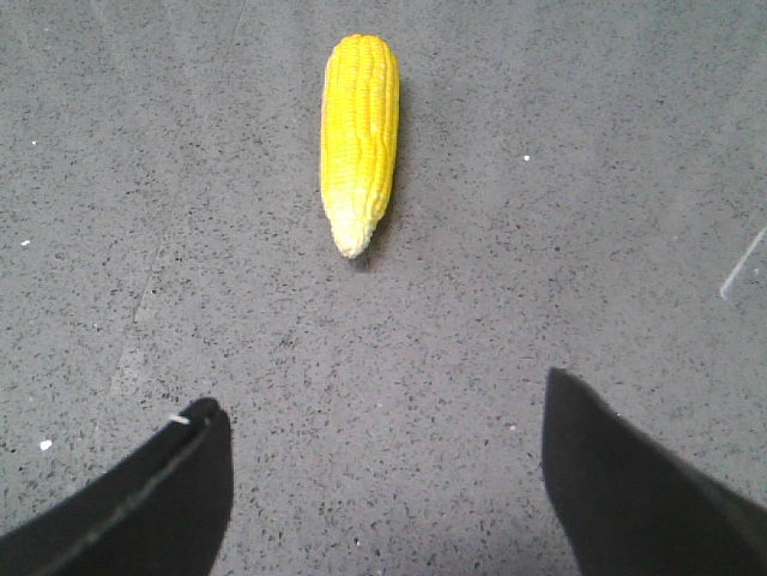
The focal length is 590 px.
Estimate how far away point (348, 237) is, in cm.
32.3
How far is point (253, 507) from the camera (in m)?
0.262
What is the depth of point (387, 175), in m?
0.347
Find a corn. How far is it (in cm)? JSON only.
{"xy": [361, 96], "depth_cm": 36.9}
